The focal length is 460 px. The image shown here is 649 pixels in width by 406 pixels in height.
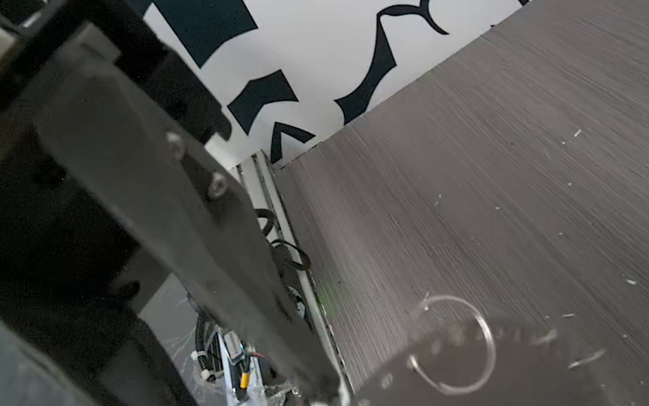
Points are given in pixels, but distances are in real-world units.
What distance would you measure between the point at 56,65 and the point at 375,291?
42.0cm

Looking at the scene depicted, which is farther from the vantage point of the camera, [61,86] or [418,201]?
[418,201]

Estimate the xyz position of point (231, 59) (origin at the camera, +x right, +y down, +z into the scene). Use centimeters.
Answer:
(-13.3, -19.0, 66.1)

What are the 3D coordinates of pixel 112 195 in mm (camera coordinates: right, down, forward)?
(-42, -1, 93)

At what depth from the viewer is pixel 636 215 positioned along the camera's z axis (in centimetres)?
41.7

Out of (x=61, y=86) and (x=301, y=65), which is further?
(x=301, y=65)

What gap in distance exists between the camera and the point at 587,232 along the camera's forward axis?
42.8cm

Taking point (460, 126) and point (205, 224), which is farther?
point (460, 126)

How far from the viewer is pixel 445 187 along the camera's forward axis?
538 mm

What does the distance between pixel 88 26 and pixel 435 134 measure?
0.525 meters

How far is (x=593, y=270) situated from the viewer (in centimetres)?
40.4

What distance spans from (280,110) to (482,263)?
1.324 ft

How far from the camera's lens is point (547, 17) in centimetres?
64.3

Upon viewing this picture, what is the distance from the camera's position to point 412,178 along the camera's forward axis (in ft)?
1.869

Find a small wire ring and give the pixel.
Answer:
(456, 345)

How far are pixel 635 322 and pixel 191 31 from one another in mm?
586

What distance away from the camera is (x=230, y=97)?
27.23 inches

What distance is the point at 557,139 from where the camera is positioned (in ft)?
1.670
